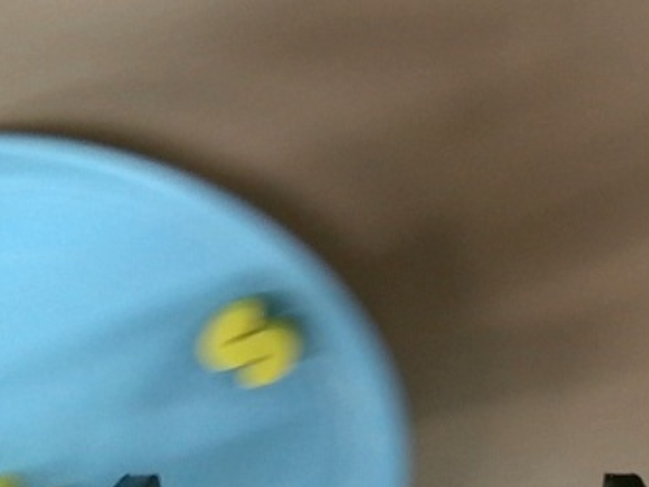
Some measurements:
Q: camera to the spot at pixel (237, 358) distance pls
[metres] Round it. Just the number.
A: 0.22
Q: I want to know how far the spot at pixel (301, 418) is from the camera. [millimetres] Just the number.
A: 228
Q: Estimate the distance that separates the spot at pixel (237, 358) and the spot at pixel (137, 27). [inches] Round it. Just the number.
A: 4
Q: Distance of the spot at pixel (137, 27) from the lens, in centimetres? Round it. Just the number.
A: 19
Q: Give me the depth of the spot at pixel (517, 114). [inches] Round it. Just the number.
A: 8
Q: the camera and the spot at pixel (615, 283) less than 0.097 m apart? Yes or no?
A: no
